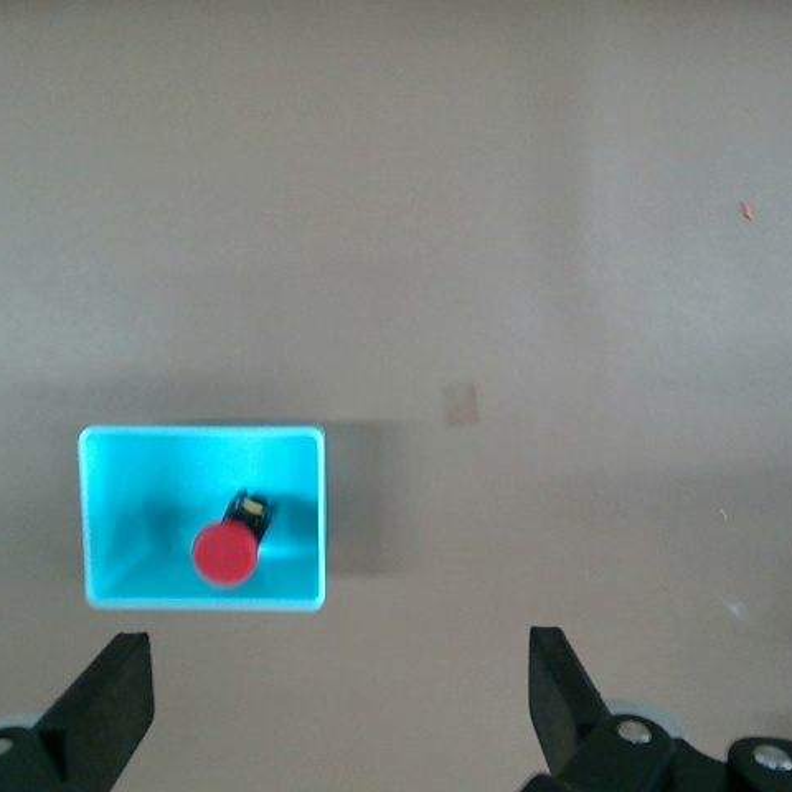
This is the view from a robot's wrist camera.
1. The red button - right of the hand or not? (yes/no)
No
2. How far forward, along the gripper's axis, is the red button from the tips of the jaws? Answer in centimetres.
20.0 centimetres
